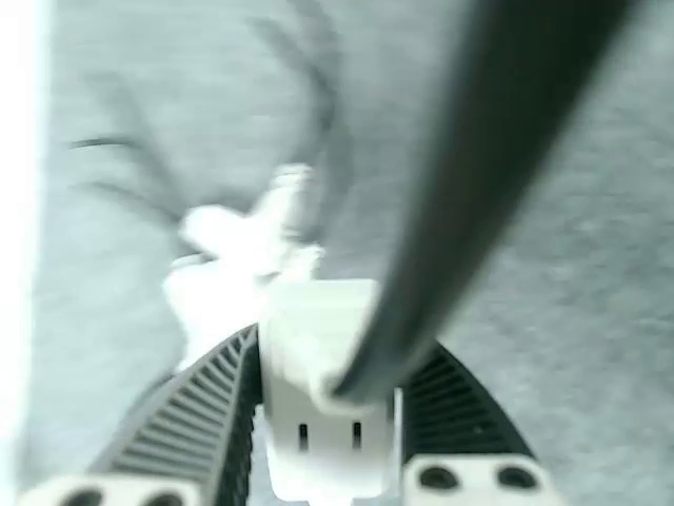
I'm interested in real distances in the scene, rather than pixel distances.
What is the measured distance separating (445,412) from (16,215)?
0.28 m

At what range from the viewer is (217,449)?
0.08 m

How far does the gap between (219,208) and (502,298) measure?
0.13 m

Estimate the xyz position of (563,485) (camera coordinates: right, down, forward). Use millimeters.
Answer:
(98, 96, 198)

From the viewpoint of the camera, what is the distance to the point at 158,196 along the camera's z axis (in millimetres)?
235

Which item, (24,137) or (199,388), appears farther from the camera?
(24,137)

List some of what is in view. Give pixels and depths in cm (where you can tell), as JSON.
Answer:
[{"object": "plugs", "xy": [237, 248], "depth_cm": 22.6}, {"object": "black cable", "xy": [474, 179]}, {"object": "white outlet socket", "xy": [328, 423]}]

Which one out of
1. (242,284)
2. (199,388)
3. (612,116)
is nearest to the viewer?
(199,388)

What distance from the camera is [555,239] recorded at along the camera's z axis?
0.18 meters

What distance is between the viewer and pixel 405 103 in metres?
0.18

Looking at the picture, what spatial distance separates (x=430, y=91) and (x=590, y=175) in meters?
0.07

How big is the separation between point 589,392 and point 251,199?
161mm

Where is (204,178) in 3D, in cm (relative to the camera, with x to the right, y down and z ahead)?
(-5.7, -3.5, 22.4)

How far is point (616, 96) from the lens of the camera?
162 millimetres

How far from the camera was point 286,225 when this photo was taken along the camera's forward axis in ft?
0.71

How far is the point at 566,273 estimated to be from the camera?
17.9 cm

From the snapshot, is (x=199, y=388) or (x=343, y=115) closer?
(x=199, y=388)

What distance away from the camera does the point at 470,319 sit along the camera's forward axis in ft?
0.64
